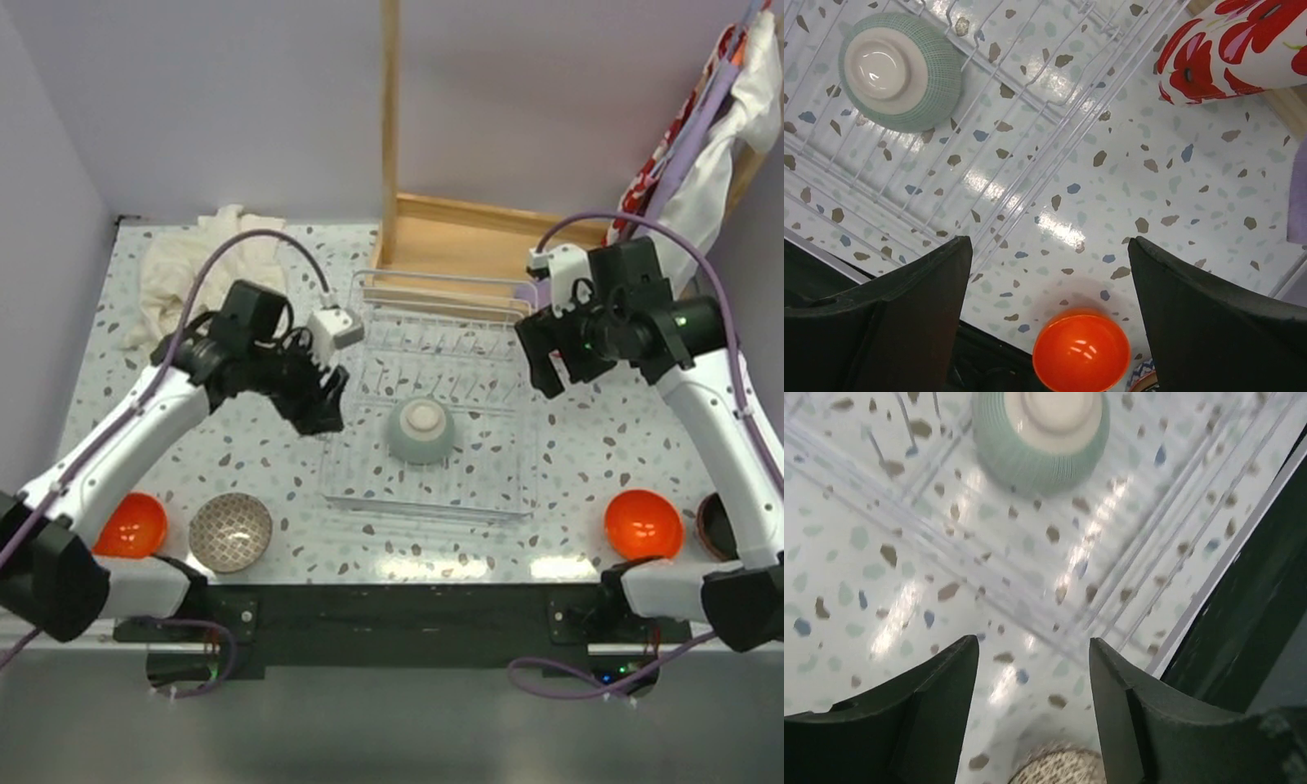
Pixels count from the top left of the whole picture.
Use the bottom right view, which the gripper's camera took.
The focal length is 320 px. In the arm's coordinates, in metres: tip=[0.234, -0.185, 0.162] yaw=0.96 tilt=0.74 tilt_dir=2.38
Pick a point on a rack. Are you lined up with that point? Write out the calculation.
Rack: pixel (1029, 596)
Where the gripper would land if lowered straight down: (1017, 597)
Offset right in the picture ≈ 0.012 m
Offset up in the picture ≈ 0.001 m
Picture right, in the arm's axes = (cos(yaw), sin(yaw)) = (cos(0.96), sin(0.96)) = (0.574, 0.819)
Picture up, in the arm's axes = (-sin(yaw), cos(yaw)) = (-0.819, 0.574)
Move = offset right × picture right + offset up × picture up = 0.012 × (0.574, 0.819) + 0.001 × (-0.819, 0.574) = (0.006, 0.010) m
New position = tip + move = (0.234, -0.185) + (0.006, 0.010) = (0.240, -0.175) m
Distance to move = √(0.006² + 0.010²) = 0.012 m
Lined up (within 0.02 m)? 0.012 < 0.02, so yes
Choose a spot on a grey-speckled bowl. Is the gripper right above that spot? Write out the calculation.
Grey-speckled bowl: pixel (1057, 766)
Where the gripper would land if lowered straight down: (1017, 597)
Offset right in the picture ≈ 0.031 m
Offset up in the picture ≈ -0.139 m
Picture right, in the arm's axes = (cos(yaw), sin(yaw)) = (cos(0.96), sin(0.96)) = (0.574, 0.819)
Picture up, in the arm's axes = (-sin(yaw), cos(yaw)) = (-0.819, 0.574)
Move = offset right × picture right + offset up × picture up = 0.031 × (0.574, 0.819) + (-0.139) × (-0.819, 0.574) = (0.132, -0.054) m
New position = tip + move = (0.234, -0.185) + (0.132, -0.054) = (0.366, -0.239) m
Distance to move = √(0.132² + (-0.054)²) = 0.143 m
Lined up (within 0.02 m)? 0.143 ≥ 0.02, so no
